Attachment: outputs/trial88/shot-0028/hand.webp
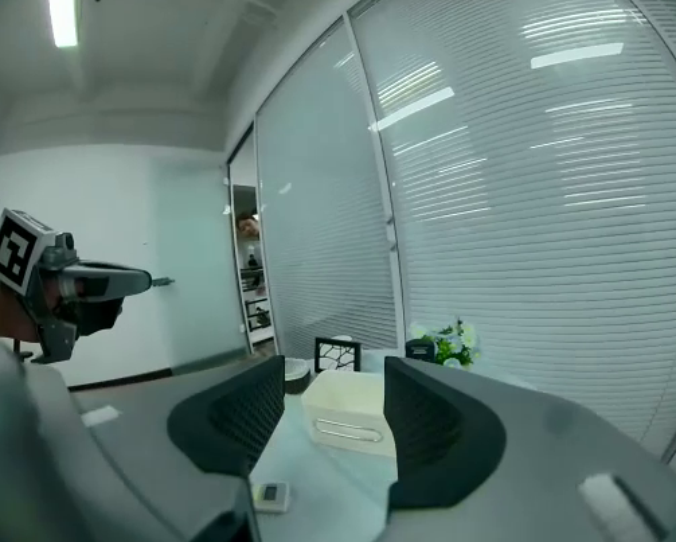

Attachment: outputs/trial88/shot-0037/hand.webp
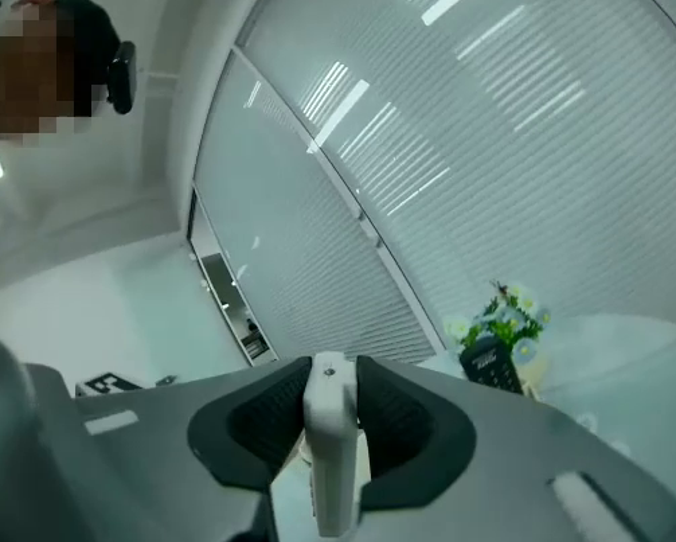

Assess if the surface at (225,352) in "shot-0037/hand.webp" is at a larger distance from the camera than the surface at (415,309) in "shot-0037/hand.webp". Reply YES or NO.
YES

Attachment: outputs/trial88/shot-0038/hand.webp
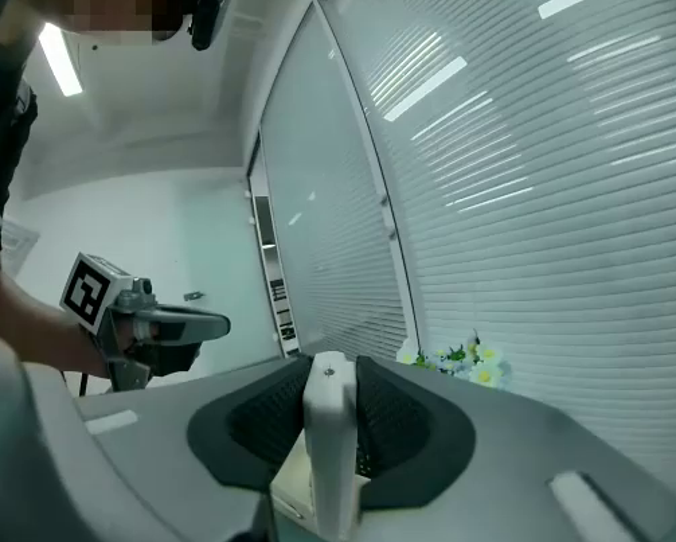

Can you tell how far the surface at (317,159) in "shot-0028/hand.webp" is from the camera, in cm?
94.4

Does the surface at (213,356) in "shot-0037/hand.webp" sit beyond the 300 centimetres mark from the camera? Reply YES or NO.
NO

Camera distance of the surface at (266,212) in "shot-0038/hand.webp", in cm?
242.7

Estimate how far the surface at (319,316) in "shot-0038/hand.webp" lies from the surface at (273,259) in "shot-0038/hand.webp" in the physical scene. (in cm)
160.5

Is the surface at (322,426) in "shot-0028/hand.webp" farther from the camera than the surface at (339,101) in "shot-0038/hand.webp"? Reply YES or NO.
NO

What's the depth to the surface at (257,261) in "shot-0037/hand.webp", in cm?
107.9

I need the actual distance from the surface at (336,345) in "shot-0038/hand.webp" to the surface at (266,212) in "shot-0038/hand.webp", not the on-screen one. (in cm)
203.5

